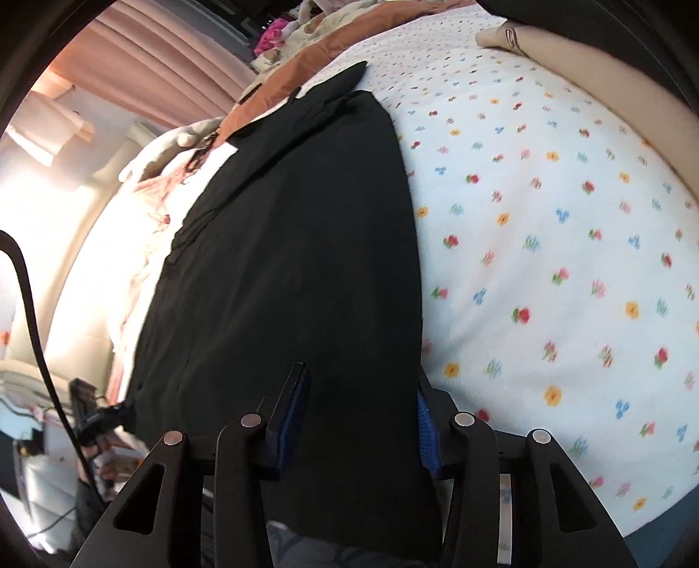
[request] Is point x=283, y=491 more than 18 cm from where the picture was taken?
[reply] no
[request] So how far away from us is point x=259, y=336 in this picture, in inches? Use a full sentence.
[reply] Point x=259, y=336 has a depth from the camera of 6.8 in.
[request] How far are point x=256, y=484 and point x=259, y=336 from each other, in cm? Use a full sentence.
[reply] A string stretched from point x=256, y=484 to point x=259, y=336 would measure 12.9 cm.
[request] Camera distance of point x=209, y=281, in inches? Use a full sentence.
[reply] Point x=209, y=281 is at a depth of 10.8 in.
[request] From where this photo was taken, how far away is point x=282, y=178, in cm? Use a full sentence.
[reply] Seen from the camera, point x=282, y=178 lies at a depth of 27.5 cm.
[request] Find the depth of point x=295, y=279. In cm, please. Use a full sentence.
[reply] In this image, the depth of point x=295, y=279 is roughly 17.2 cm.
